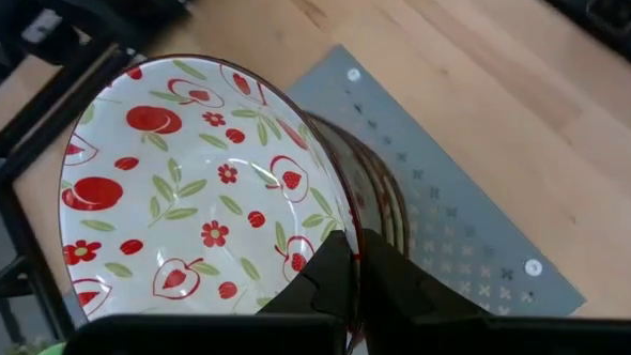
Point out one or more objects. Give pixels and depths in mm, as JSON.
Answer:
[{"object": "white red-patterned bowl", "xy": [191, 188], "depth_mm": 159}]

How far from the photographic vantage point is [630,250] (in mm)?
312

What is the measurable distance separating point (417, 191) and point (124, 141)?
0.556ft

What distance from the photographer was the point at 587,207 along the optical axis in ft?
1.081

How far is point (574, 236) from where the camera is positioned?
328 mm

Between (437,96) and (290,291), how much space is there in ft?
1.238

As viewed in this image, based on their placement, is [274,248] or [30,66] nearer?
[274,248]

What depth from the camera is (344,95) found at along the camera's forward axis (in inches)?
10.08

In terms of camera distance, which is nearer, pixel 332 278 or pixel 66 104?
pixel 332 278

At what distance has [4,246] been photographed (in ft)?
1.782

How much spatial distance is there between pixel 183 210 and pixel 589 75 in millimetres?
415

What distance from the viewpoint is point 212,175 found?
0.157 metres

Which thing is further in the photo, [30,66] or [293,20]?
[30,66]

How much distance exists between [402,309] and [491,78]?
0.393m

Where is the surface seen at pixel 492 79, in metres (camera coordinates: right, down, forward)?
(0.197, -0.109, 0.382)

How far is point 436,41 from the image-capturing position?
410 millimetres

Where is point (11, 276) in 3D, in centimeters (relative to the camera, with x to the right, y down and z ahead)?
(-46.0, 15.0, 52.2)

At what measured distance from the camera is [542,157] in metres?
0.351
